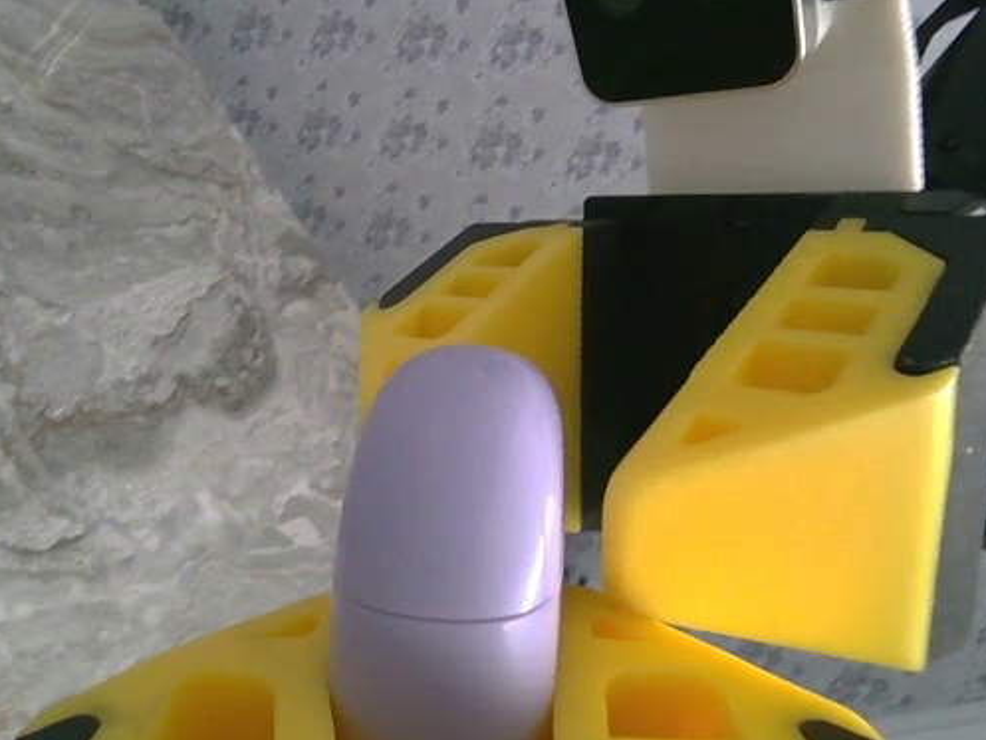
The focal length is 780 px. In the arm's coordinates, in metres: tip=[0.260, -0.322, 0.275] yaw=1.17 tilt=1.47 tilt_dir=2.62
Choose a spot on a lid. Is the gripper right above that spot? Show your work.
Lid: at (455, 435)
Where the gripper would land: (445, 639)
Offset right in the picture ~ -0.028 m
Offset up in the picture ~ -0.006 m, ignoring height (the point only appears above the landing spot because of the viewpoint)
Picture right, in the arm's axes = (cos(yaw), sin(yaw)) = (cos(1.17), sin(1.17)) = (0.390, 0.921)
Picture up, in the arm's axes = (-sin(yaw), cos(yaw)) = (-0.921, 0.390)
Move = offset right * picture right + offset up * picture up = -0.028 * (0.390, 0.921) + (-0.006) * (-0.921, 0.390) = (-0.005, -0.028) m
Goal = tip + move = (0.260, -0.322) + (-0.005, -0.028) = (0.255, -0.350) m
Length of the move = sqrt((-0.005)**2 + (-0.028)**2) = 0.028 m
Lined up (within 0.02 m)? 0.028 >= 0.02, so no
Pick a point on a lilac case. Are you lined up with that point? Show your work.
Lilac case: at (449, 554)
Where the gripper would land: (445, 639)
Offset right in the picture ~ -0.024 m
Offset up in the picture ~ -0.015 m, ignoring height (the point only appears above the landing spot because of the viewpoint)
Picture right, in the arm's axes = (cos(yaw), sin(yaw)) = (cos(1.17), sin(1.17)) = (0.390, 0.921)
Picture up, in the arm's axes = (-sin(yaw), cos(yaw)) = (-0.921, 0.390)
Move = offset right * picture right + offset up * picture up = -0.024 * (0.390, 0.921) + (-0.015) * (-0.921, 0.390) = (0.004, -0.028) m
Goal = tip + move = (0.260, -0.322) + (0.004, -0.028) = (0.264, -0.350) m
Length of the move = sqrt(0.004**2 + (-0.028)**2) = 0.028 m
Lined up (within 0.02 m)? 0.028 >= 0.02, so no
